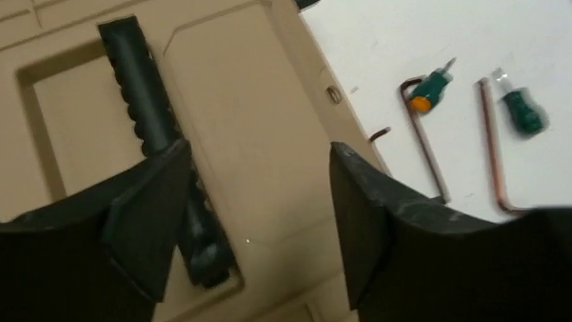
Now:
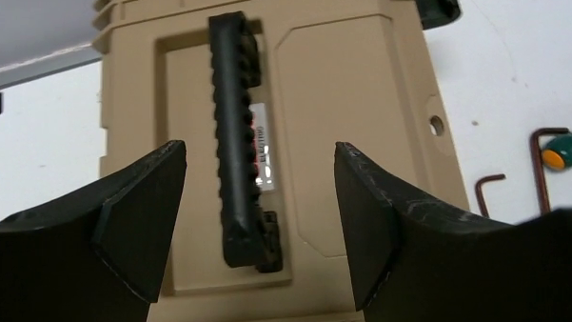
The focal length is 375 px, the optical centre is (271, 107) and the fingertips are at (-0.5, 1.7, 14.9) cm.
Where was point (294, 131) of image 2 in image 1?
[207, 134]
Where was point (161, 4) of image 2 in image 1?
[13, 28]
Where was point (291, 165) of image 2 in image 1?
[211, 165]
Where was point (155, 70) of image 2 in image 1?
[24, 105]
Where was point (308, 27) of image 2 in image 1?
[192, 26]
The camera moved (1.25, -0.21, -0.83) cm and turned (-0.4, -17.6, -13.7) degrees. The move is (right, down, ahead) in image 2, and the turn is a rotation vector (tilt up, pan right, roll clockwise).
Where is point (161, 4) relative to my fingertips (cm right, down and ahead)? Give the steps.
Same point in image 1: (13, 28)
Lens distortion: small, but the shift is too small to rely on once the turn is undone
Depth ≈ 27.2 cm
Right of the camera = (x − centre x) × depth ÷ focal length = (161 − 271) × 27.2 ÷ 375 = -8.0 cm
Down from the camera = (y − centre y) × depth ÷ focal length = (4 − 107) × 27.2 ÷ 375 = -7.5 cm
From the fingertips = (right, down, depth) − fingertips = (-8.0, -7.5, 27.2) − (-0.5, 1.7, 14.9) = (-7.5, -9.2, 12.3) cm
Between the fingers? no
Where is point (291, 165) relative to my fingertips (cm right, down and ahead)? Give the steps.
Same point in image 1: (211, 165)
Lens distortion: small
With the camera's turn undone = (211, 165) rotated by (0.4, 17.6, 13.7) degrees = (314, 160)
Parallax in x = 314 − 291 = 23 px
Pixels from centre = 314 − 271 = 43 px
Depth = (focal length × move right − pixels from centre × move ahead) ÷ parallax = (375 × 1.25 − 43 × (-0.83)) ÷ 23 = (468.75 − (-35.69)) ÷ 23 = 504.44 ÷ 23 = 21.9 cm
Right of the camera = (x − centre x) × depth ÷ focal length = (291 − 271) × 21.9 ÷ 375 = 1.2 cm
Down from the camera = (y − centre y) × depth ÷ focal length = (165 − 107) × 21.9 ÷ 375 = 3.4 cm
From the fingertips = (right, down, depth) − fingertips = (1.2, 3.4, 21.9) − (-0.5, 1.7, 14.9) = (1.7, 1.7, 7.0) cm
Between the fingers? no
